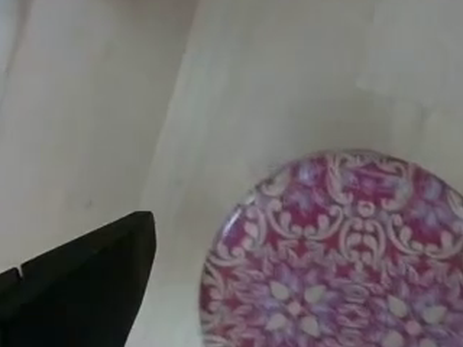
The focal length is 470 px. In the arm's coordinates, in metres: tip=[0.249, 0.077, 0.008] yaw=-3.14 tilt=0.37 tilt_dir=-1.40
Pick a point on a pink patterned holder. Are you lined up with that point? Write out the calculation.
Pink patterned holder: pixel (359, 300)
Going straight down, the gripper lands at: (322, 233)
Gap right in the image ≈ 0.007 m
Gap up in the image ≈ -0.009 m
Image right, in the arm's axes = (cos(yaw), sin(yaw)) = (cos(-3.14), sin(-3.14)) = (-1.000, -0.002)
Image up, in the arm's axes = (-sin(yaw), cos(yaw)) = (0.002, -1.000)
Move = gap right × image right + gap up × image up = 0.007 × (-1.000, -0.002) + (-0.009) × (0.002, -1.000) = (-0.007, 0.009) m
Target = tip + move = (0.249, 0.077) + (-0.007, 0.009) = (0.242, 0.086) m
Length of the move = √((-0.007)² + 0.009²) = 0.011 m
Lined up (within 0.02 m)? 0.011 < 0.02, so yes
